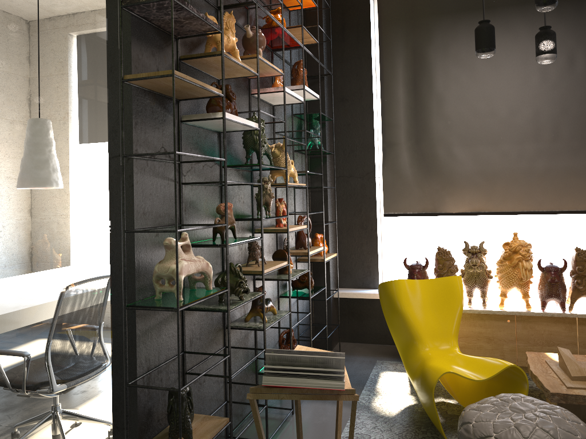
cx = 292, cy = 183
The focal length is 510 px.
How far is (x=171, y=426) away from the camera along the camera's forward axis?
2.29m

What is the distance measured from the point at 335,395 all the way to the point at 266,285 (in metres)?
1.52

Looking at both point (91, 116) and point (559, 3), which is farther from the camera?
point (559, 3)

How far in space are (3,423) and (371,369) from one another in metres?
3.30

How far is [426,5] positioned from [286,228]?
291 centimetres

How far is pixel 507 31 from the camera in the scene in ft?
15.9

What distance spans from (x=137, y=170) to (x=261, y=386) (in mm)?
1198

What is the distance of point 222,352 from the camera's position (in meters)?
3.13

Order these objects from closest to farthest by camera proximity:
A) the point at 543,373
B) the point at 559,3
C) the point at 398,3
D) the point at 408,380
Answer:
the point at 543,373 → the point at 408,380 → the point at 559,3 → the point at 398,3

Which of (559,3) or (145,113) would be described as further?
(559,3)

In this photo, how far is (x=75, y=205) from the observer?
2059 millimetres

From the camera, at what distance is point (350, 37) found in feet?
17.4

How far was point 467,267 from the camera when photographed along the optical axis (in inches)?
171

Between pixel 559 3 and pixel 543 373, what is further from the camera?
pixel 559 3

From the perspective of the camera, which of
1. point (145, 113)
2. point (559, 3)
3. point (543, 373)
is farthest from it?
point (559, 3)

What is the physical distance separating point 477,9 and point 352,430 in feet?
13.4

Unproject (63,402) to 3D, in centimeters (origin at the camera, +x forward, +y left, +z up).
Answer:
(196, 89, -85)

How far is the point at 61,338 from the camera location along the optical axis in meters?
1.96

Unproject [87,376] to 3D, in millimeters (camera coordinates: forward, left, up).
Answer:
(2091, 848, -803)

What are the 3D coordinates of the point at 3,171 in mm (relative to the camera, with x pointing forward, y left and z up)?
(1735, 994, 40)

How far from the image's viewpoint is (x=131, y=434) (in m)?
2.30

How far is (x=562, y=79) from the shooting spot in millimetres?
4696

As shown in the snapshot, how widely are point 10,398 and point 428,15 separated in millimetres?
4713
